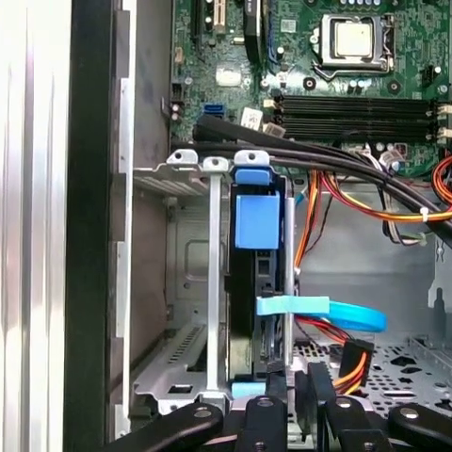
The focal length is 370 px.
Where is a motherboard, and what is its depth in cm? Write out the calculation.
Pixel: (334, 72)
Edges: (172, 84), (449, 88)
Size in the image = √((449 - 172)² + (88 - 84)²) = 277 px
True size ≈ 24.1 cm
Distance from the camera = focal length · true size / size in the image = 370 · 24.1 / 277 = 32.2 cm
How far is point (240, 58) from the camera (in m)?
0.324
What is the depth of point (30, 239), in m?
0.335
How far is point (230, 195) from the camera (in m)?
0.188
